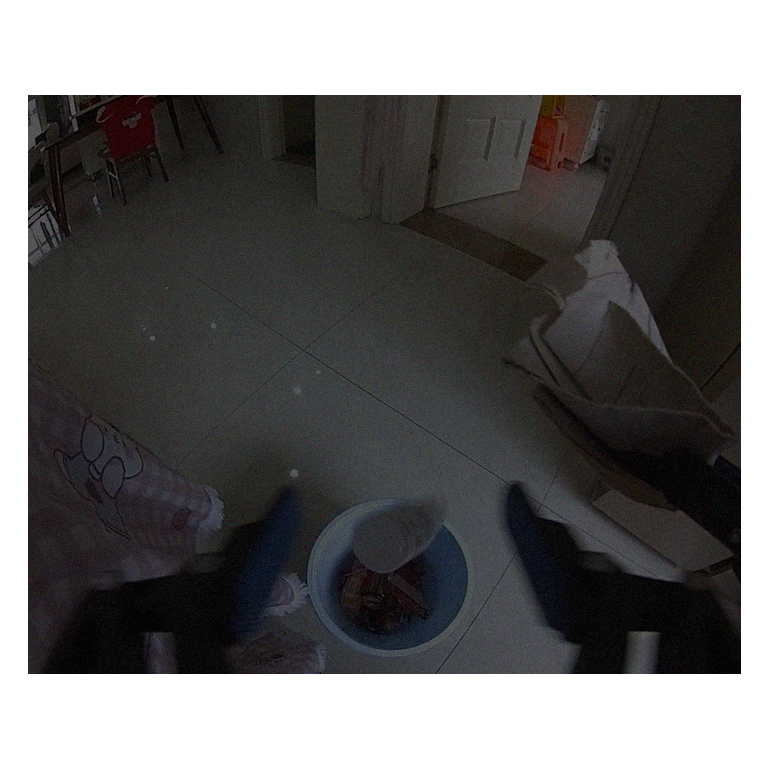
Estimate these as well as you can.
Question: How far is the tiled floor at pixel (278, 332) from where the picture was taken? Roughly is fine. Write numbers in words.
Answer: one hundred nine centimetres

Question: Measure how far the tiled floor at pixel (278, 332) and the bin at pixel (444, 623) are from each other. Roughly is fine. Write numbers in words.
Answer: ninety-two centimetres

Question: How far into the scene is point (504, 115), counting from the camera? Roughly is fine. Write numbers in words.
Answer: one hundred forty-three centimetres

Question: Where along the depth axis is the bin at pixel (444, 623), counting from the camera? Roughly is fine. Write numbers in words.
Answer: forty-five centimetres

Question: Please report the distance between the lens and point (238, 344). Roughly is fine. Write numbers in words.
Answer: one hundred five centimetres

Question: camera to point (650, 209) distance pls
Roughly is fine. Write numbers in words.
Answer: eighty-two centimetres

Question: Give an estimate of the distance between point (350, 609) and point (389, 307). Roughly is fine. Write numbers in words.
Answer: ninety centimetres

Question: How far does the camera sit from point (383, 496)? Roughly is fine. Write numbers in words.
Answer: eighty centimetres

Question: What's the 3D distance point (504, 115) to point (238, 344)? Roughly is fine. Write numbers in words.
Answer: one hundred sixty-eight centimetres

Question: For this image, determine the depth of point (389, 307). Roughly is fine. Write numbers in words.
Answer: one hundred eighteen centimetres

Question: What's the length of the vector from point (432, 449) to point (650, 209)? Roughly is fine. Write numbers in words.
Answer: one hundred one centimetres

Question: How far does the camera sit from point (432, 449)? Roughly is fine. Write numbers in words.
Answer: eighty-eight centimetres

